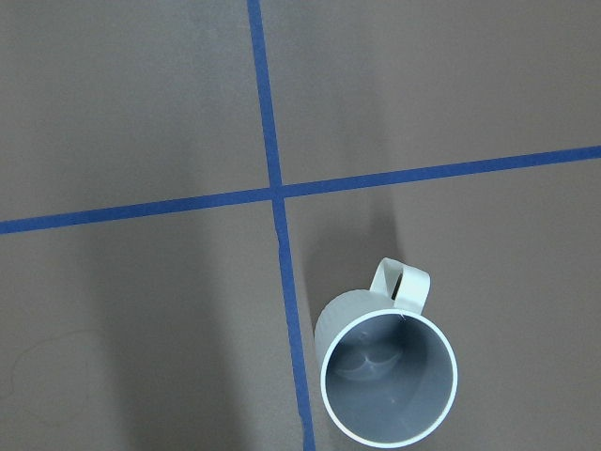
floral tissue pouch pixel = not in this picture
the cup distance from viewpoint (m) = 0.341
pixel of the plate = not in view
